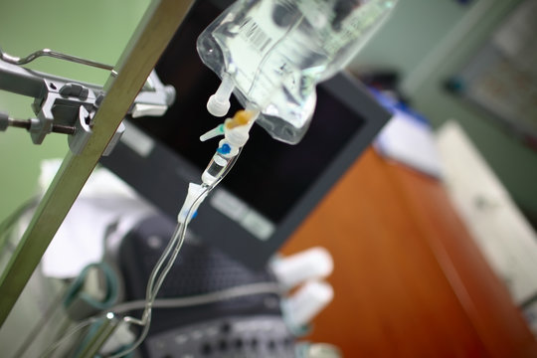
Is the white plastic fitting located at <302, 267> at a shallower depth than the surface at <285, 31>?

no

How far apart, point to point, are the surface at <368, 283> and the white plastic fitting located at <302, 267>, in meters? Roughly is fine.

0.26 m

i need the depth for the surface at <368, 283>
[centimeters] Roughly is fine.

104 cm

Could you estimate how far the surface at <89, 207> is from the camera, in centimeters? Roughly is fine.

78 cm

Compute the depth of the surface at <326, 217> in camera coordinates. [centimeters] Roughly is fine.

111 cm

